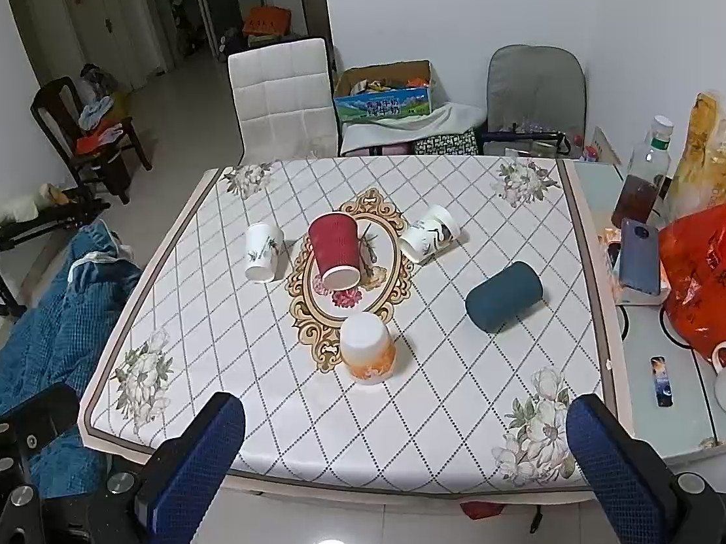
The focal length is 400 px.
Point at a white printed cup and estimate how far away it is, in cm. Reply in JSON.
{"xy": [432, 235], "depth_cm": 74.8}
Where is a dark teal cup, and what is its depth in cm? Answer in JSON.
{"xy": [503, 297], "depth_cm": 61.4}
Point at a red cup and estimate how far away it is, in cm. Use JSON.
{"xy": [335, 251], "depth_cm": 68.0}
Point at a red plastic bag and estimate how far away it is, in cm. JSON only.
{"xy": [725, 264], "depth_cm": 52.7}
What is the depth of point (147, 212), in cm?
203.4
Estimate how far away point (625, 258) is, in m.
0.646
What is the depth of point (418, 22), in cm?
121.3
